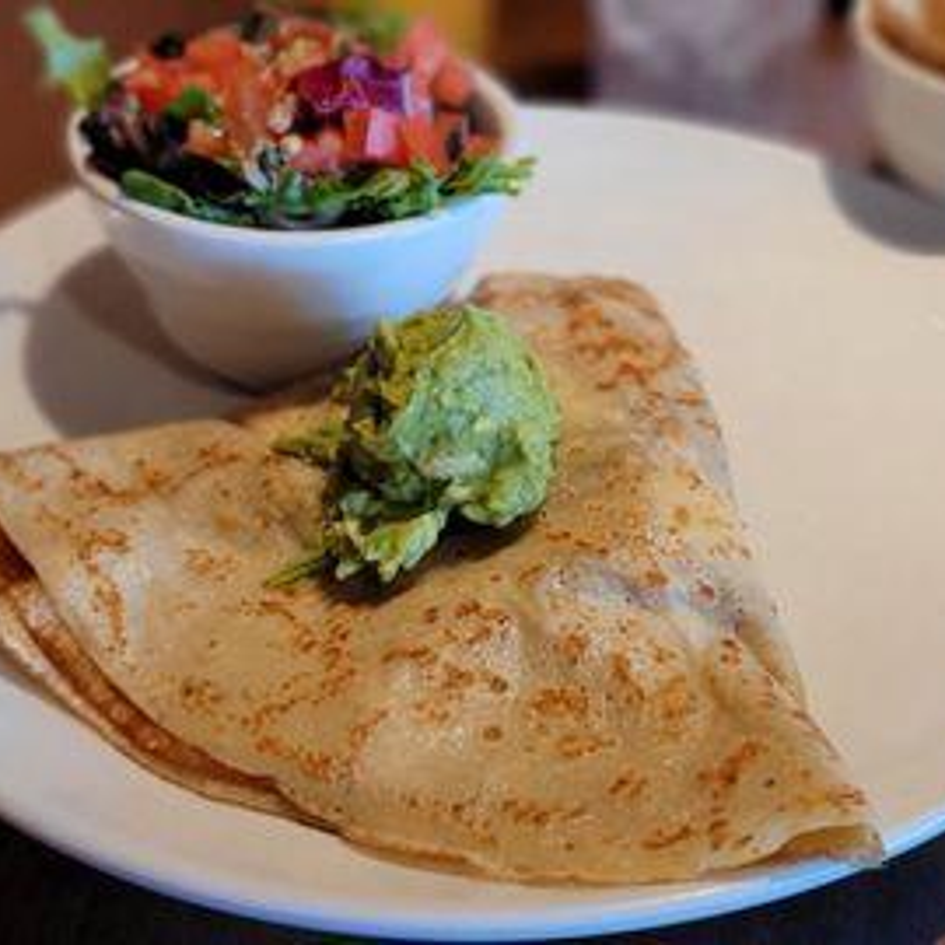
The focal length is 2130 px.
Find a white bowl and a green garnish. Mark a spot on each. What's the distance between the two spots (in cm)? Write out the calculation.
White bowl: pixel (292, 271), depth ~ 50.2 cm
Green garnish: pixel (428, 442), depth ~ 44.7 cm
Difference across the image ~ 5.3 cm
Depth difference = 50.2 - 44.7 = 5.5 cm
Straight-line distance = sqrt(difference across the image**2 + depth difference**2) = sqrt(5.3**2 + 5.5**2) = 7.6 cm
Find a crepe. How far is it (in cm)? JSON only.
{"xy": [435, 663], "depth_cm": 43.6}
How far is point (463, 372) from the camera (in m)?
0.449
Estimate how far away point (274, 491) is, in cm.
47.9
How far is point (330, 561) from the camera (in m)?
0.464
